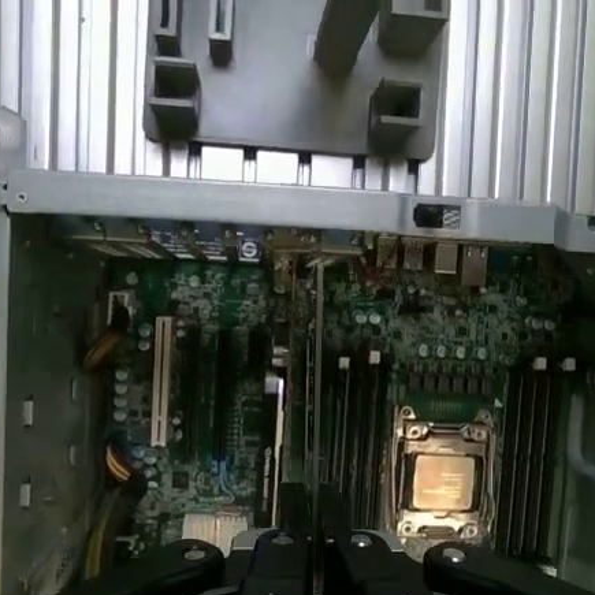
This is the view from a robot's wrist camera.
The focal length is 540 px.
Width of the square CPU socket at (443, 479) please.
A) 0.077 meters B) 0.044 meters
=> B
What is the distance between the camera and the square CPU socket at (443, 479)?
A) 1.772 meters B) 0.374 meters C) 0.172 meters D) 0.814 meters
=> B
